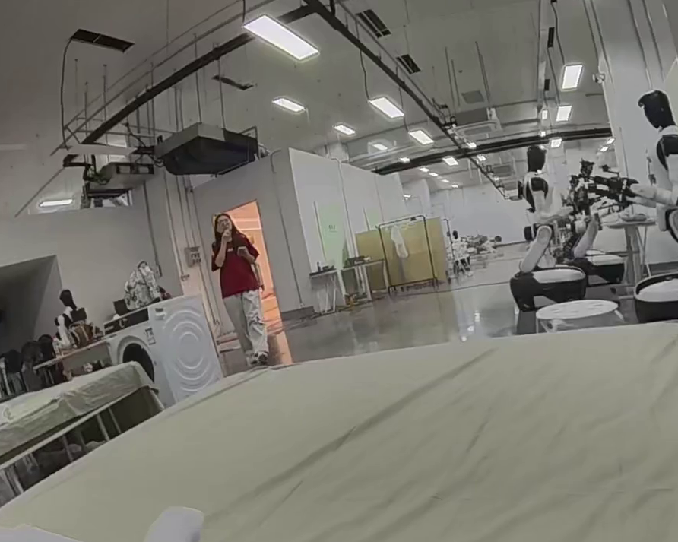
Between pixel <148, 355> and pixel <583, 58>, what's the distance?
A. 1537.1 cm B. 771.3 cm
B
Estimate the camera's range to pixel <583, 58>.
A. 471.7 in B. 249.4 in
B
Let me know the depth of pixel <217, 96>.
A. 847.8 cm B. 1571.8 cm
A
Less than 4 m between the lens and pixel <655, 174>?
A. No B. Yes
B
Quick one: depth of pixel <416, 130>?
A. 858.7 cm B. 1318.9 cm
A
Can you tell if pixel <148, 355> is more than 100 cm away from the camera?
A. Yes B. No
A
